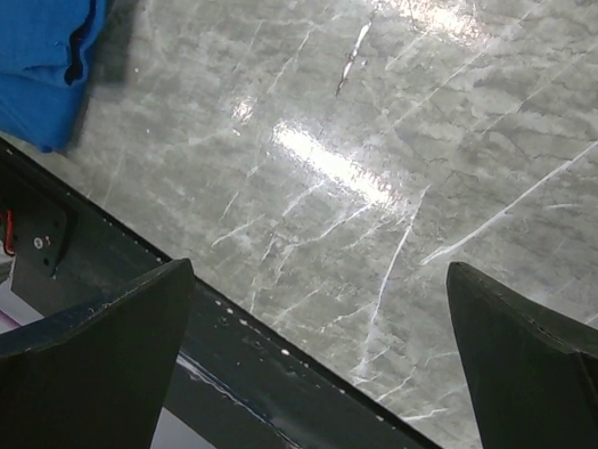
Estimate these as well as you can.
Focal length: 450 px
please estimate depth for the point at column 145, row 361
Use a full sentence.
The distance from the camera to the point at column 145, row 361 is 11.7 centimeters.
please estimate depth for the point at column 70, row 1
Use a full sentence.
The distance from the camera to the point at column 70, row 1 is 31.1 centimeters.
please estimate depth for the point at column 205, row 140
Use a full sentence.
The distance from the camera to the point at column 205, row 140 is 32.2 centimeters.
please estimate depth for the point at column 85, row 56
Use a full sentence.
The distance from the camera to the point at column 85, row 56 is 31.4 centimeters.
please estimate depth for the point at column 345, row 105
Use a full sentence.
The distance from the camera to the point at column 345, row 105 is 27.2 centimeters.
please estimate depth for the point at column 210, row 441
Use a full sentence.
The distance from the camera to the point at column 210, row 441 is 37.4 centimeters.
